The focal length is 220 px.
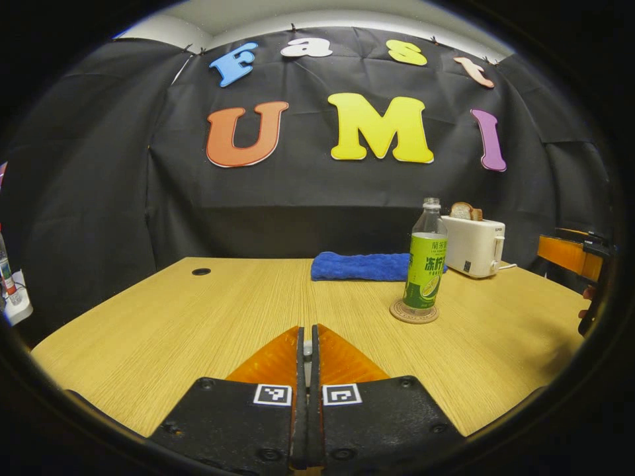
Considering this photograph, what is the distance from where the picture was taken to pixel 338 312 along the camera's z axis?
1.074 ft

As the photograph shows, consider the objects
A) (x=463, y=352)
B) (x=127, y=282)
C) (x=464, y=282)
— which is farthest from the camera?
(x=127, y=282)

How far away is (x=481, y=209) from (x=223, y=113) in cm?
103.2

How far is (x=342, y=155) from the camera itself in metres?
0.61

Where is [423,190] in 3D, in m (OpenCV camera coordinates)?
(0.338, -0.172, 0.598)

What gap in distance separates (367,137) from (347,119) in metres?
0.10

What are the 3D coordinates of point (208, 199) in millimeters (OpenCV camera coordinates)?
(-369, -153, 643)

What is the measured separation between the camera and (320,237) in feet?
2.14

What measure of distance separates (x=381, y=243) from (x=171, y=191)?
2.561ft

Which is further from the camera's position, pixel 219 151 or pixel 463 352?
pixel 219 151

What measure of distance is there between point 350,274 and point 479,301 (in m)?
0.30

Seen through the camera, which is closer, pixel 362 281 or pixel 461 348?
pixel 461 348

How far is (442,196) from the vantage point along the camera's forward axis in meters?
0.59

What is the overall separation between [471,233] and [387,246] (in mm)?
287

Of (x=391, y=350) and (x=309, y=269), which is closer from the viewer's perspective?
(x=391, y=350)

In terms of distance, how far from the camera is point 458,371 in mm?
150

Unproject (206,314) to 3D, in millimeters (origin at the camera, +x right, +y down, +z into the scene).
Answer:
(-183, 143, 294)

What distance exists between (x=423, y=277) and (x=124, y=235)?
88.0 centimetres

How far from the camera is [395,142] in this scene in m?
0.58

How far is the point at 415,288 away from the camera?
0.29 m

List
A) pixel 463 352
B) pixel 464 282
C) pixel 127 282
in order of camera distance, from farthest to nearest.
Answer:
pixel 127 282, pixel 464 282, pixel 463 352

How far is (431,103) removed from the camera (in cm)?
53.2

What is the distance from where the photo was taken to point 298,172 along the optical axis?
2.063 feet
